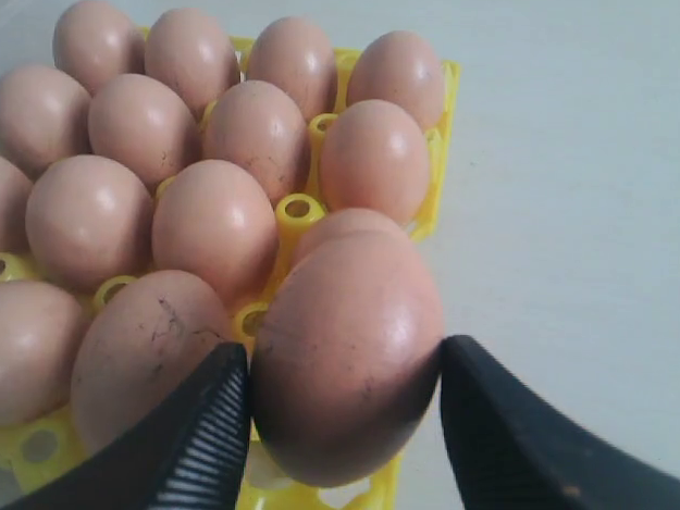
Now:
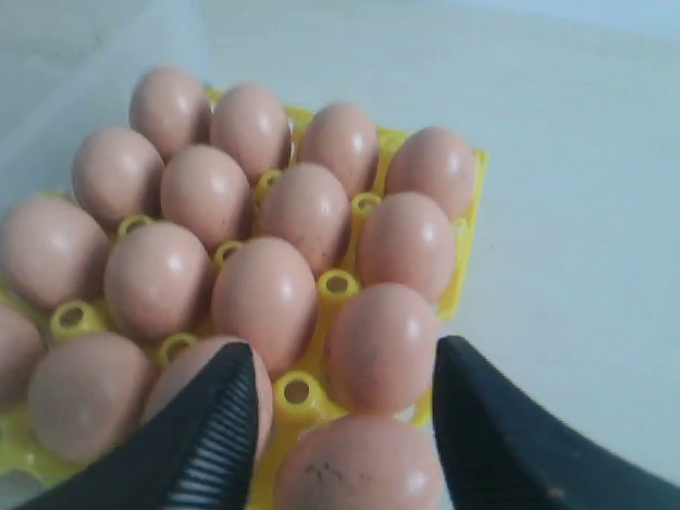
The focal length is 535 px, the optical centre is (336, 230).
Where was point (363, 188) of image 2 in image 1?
[323, 109]
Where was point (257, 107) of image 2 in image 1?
[194, 28]
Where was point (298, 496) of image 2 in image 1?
hidden
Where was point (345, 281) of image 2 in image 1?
[307, 204]
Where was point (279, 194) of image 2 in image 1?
[222, 115]
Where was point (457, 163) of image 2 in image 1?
[425, 69]
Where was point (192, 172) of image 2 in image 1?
[121, 100]
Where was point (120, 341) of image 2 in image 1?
[45, 290]
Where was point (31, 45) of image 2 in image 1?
out of view
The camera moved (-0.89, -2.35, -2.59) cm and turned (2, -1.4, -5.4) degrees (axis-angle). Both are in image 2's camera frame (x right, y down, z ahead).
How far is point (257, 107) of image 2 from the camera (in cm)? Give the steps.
Same point in image 1: (194, 28)
Lens distortion: small
Corrected for the turn = (194, 28) rotated by (-2, 1.4, 5.4) degrees = (228, 39)
Parallax in y = 39 - 107 = -68 px
Pixels from centre = 39 - 230 = -191 px
Depth = (focal length × move down - pixels from centre × move ahead) / parallax = (535 × (-2.35) - (-191) × (-2.59)) / (-68) = (-1257.25 - 494.69) / (-68) = -1751.94 / (-68) = 25.8 cm
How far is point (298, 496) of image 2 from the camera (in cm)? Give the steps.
Same point in image 1: hidden, so can't triangulate
Estimated depth ≈ 16.4 cm
